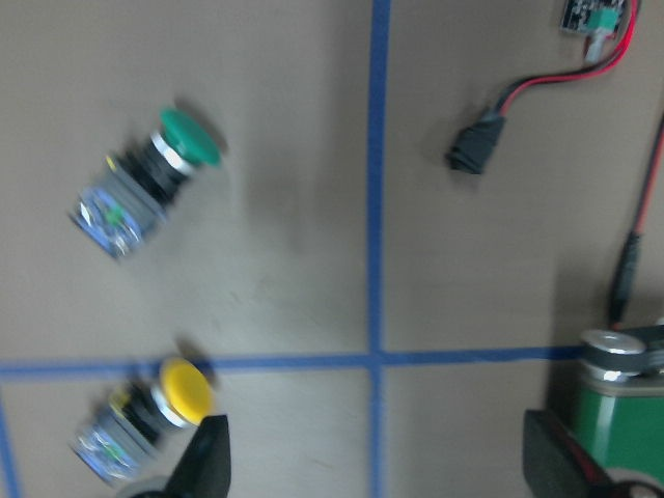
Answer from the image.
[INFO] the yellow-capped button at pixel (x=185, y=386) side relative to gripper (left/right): Left.
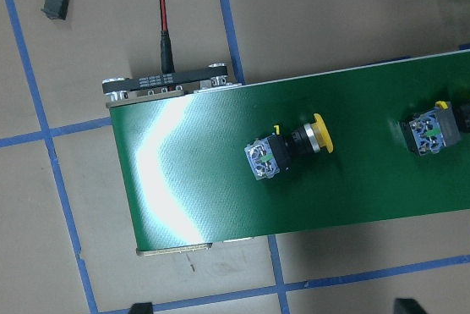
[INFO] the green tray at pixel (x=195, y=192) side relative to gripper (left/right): Left.
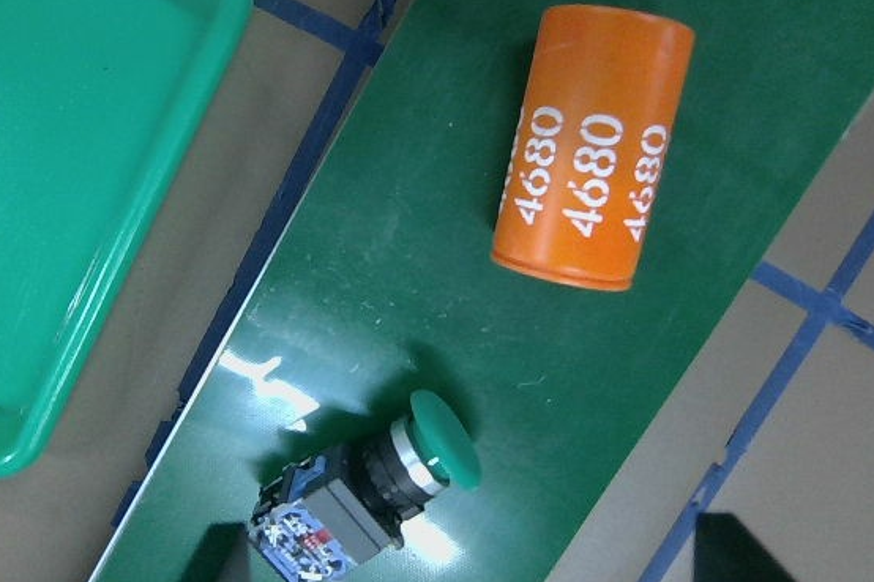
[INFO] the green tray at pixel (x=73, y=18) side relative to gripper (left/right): Left.
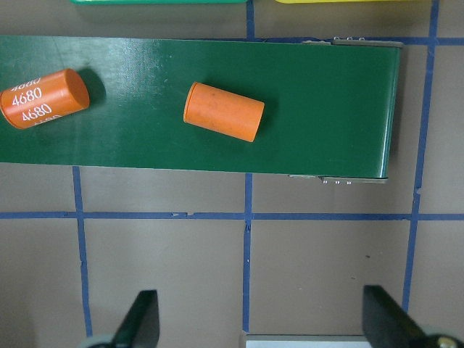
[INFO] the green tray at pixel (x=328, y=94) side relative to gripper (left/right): Right.
